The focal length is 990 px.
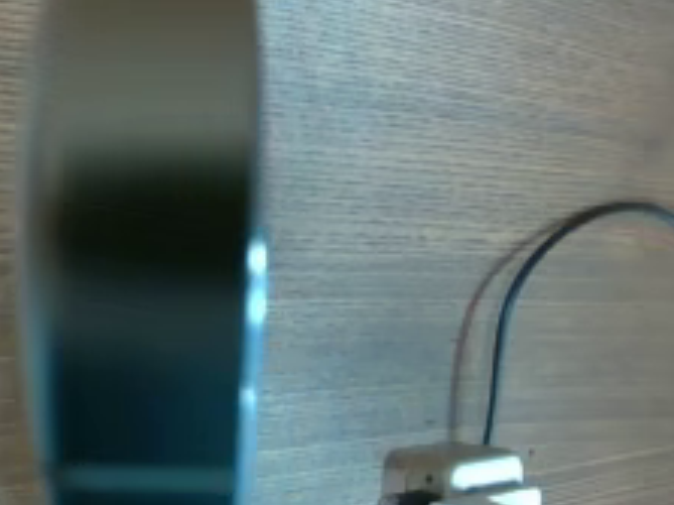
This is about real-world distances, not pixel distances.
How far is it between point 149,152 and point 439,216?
1.070 ft

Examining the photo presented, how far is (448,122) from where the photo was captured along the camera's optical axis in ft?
1.137

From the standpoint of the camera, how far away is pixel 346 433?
1.281 ft

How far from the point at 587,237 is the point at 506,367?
0.212 ft

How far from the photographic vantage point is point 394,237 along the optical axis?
355mm

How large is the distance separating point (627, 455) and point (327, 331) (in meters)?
0.270

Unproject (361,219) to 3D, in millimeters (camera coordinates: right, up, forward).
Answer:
(7, 11, 340)

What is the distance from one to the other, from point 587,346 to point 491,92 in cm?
16.9

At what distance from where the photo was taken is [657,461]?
0.587m

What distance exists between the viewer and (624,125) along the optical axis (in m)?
0.413

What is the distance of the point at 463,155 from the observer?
0.360 meters

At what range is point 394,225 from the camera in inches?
13.90

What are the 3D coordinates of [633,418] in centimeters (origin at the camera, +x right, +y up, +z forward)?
(15.1, -8.7, 54.3)

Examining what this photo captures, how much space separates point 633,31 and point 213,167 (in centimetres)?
37.2

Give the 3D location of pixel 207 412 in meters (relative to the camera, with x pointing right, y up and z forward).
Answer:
(-0.006, -0.008, 0.046)

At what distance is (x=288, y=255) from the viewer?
1.069ft

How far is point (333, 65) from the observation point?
30.2 cm
